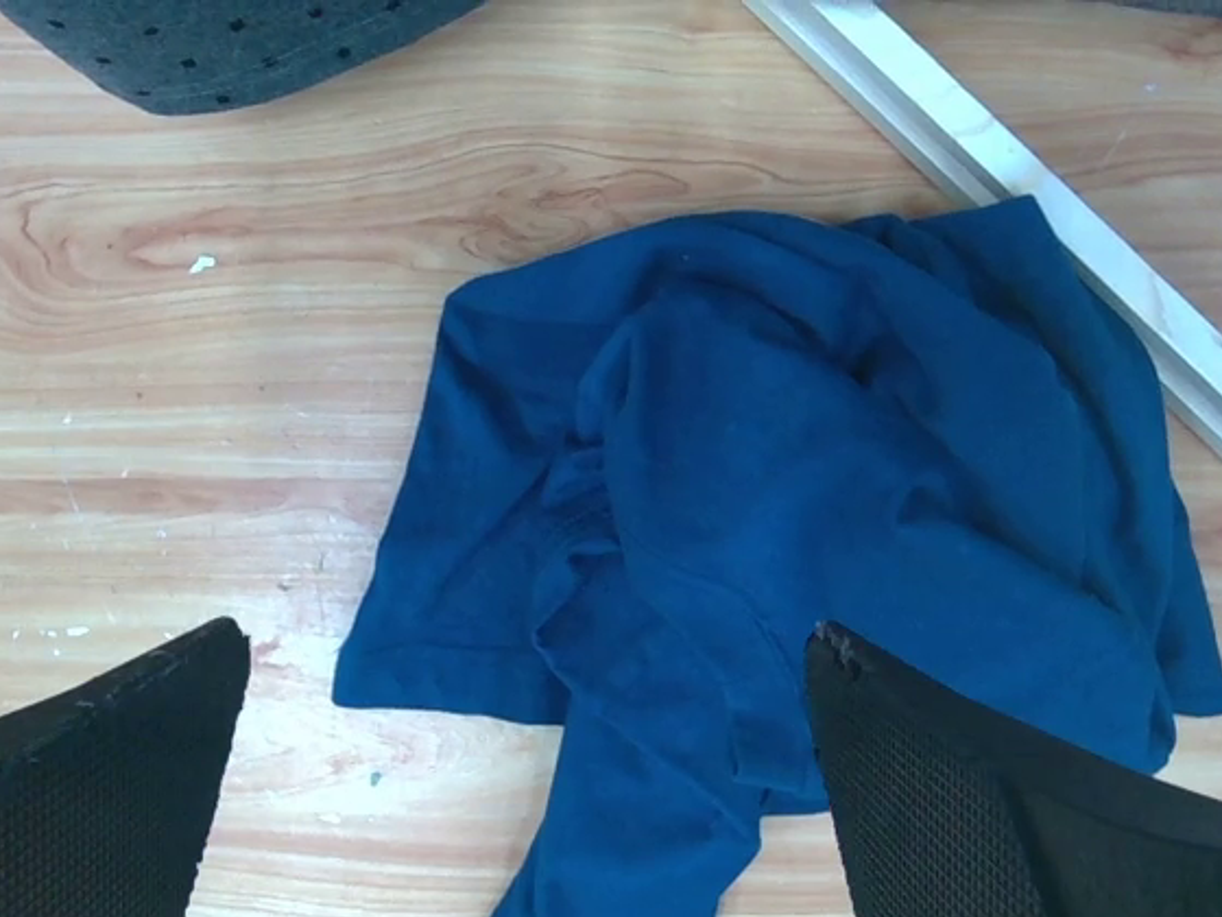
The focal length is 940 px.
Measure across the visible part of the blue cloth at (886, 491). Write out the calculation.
True size ≈ 26.6 cm
Edges: (427, 708), (1151, 366)
Apparent size = √((1151 - 427)² + (708 - 366)²) = 801 px
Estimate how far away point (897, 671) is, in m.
0.118
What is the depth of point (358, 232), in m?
0.342
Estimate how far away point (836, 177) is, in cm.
32.5
